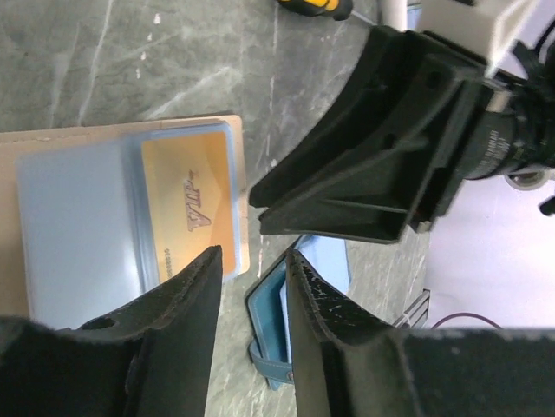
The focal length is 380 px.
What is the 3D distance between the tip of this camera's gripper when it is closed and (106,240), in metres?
0.076

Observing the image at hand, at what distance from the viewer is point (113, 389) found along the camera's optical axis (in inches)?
2.01

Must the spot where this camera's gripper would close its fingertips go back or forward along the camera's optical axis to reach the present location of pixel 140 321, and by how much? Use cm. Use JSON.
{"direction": "back", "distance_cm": 7.3}

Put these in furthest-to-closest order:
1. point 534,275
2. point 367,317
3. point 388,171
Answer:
1. point 534,275
2. point 388,171
3. point 367,317

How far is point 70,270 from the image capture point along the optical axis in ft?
0.533

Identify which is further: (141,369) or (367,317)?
(367,317)

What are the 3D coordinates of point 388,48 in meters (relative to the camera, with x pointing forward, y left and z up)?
(0.191, -0.057, 0.081)

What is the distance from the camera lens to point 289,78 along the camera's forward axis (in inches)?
11.19

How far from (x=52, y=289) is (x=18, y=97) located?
0.079m

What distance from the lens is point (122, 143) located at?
175mm

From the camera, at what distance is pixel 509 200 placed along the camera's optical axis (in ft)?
2.446

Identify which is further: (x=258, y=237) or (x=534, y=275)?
(x=534, y=275)

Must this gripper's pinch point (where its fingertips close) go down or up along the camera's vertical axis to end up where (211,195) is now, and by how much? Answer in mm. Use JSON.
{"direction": "up", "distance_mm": 26}

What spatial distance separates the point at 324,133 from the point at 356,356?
17.7 cm

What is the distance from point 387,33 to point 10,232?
0.194 metres

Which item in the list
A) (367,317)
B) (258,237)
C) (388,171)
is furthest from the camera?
(258,237)

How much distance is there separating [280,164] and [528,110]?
13.7cm

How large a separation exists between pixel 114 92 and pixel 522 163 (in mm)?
224

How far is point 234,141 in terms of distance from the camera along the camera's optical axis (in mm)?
233

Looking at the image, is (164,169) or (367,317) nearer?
(367,317)

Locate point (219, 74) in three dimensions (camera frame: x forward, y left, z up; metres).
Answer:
(0.224, 0.035, 0.080)

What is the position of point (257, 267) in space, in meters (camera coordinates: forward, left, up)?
(0.282, 0.015, -0.044)

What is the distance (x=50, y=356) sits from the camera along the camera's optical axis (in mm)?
37

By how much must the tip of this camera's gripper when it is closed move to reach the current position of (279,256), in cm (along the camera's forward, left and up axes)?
(15.7, -1.1, -2.1)

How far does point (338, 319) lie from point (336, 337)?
13 mm

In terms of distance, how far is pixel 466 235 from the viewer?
0.797m

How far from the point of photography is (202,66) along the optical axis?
21.2 centimetres
